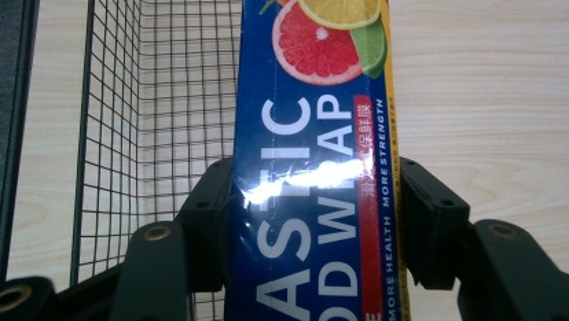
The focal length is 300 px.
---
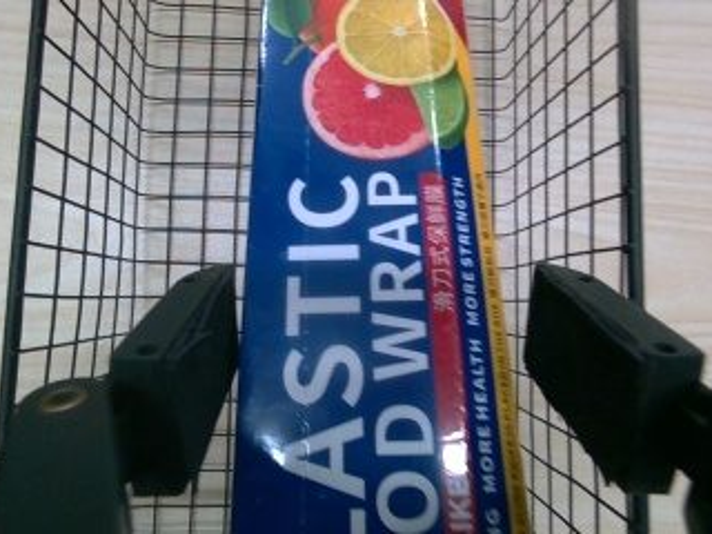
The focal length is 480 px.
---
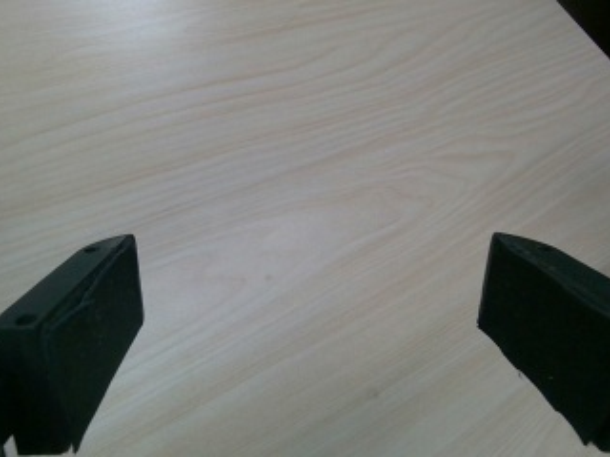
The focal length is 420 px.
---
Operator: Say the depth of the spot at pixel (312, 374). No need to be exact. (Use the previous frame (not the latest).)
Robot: ~80 millimetres
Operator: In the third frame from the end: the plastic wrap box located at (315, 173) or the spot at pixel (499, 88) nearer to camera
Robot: the plastic wrap box located at (315, 173)
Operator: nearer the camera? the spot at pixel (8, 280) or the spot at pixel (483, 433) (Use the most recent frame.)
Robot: the spot at pixel (8, 280)
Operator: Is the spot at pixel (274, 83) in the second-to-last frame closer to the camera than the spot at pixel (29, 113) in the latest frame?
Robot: yes
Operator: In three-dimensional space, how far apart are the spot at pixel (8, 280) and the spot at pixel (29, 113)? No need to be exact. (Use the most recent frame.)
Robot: ~102 millimetres
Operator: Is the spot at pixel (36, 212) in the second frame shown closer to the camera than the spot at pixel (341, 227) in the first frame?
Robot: no
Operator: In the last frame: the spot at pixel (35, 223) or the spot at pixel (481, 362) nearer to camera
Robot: the spot at pixel (35, 223)
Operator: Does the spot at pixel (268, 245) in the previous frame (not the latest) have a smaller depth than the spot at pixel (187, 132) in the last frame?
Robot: yes
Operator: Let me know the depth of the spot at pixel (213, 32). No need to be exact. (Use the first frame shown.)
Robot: ~260 millimetres
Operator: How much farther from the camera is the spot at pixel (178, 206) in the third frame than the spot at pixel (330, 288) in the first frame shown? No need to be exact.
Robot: 165 millimetres
